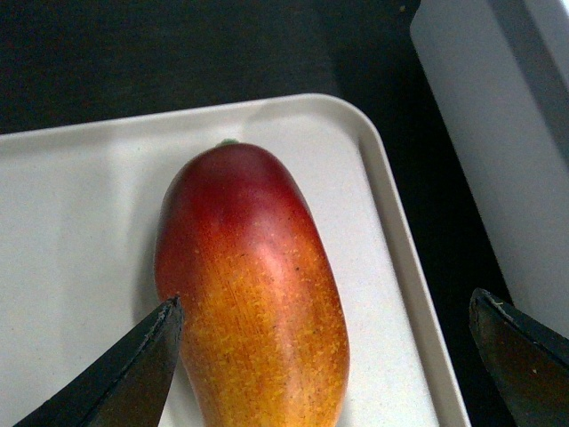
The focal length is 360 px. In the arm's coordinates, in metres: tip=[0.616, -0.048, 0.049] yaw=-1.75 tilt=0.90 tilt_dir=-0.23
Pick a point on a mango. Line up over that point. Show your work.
Mango: at (253, 294)
Where the gripper would land: (320, 307)
Offset right in the image ≈ -0.020 m
Offset up in the image ≈ 0.003 m
Image right, in the arm's axes = (cos(yaw), sin(yaw)) = (cos(-1.75), sin(-1.75)) = (-0.178, -0.984)
Image up, in the arm's axes = (-sin(yaw), cos(yaw)) = (0.984, -0.178)
Move = offset right · image right + offset up · image up = -0.020 · (-0.178, -0.984) + 0.003 · (0.984, -0.178) = (0.007, 0.019) m
Goal = tip + move = (0.616, -0.048) + (0.007, 0.019) = (0.623, -0.029) m
Distance to move = √(0.007² + 0.019²) = 0.02025 m
Lined up to begin with (within 0.02 m)? 0.02025 ≥ 0.02, so no
